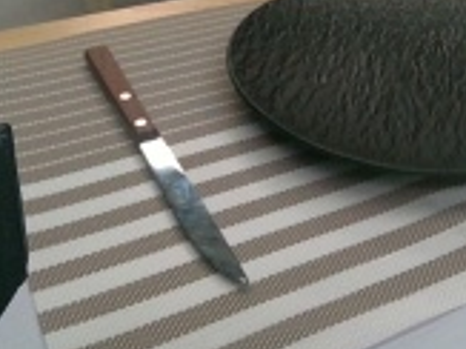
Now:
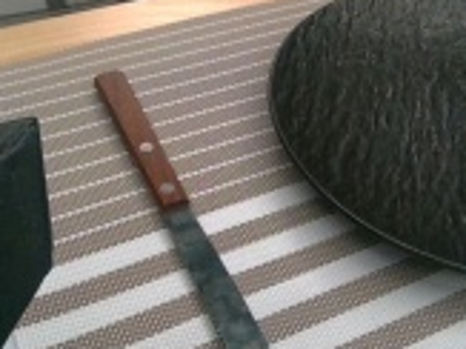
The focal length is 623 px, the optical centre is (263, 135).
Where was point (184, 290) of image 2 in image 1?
[151, 194]
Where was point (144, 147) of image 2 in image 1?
[123, 96]
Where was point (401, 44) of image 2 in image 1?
[343, 26]
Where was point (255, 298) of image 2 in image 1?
[210, 200]
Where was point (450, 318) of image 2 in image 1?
[371, 212]
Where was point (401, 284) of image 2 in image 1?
[332, 190]
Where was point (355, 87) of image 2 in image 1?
[302, 54]
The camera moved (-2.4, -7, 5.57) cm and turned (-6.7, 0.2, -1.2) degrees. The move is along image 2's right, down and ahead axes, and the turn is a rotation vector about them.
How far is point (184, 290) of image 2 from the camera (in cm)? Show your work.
Match in image 1: (151, 194)
Lens distortion: small
Corrected for the turn = (151, 194) rotated by (6.7, -0.2, 1.2) degrees = (149, 119)
Parallax in y = 119 - 290 = -171 px
Pixels from centre = 119 - 135 = -16 px
Depth = (focal length * move down - pixels from centre * move ahead) / parallax = (623 * (-7) - (-16) * 5.57) / (-171) = (-4361 - (-89.12)) / (-171) = -4271.88 / (-171) = 25.0 cm
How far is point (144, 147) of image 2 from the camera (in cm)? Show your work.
Match in image 1: (123, 96)
Lens distortion: small
Corrected for the turn = (123, 96) rotated by (6.7, -0.2, 1.2) degrees = (120, 19)
Parallax in y = 19 - 147 = -128 px
Pixels from centre = 19 - 135 = -116 px
Depth = (focal length * move down - pixels from centre * move ahead) / parallax = (623 * (-7) - (-116) * 5.57) / (-128) = (-4361 - (-646.12)) / (-128) = -3714.88 / (-128) = 29.0 cm
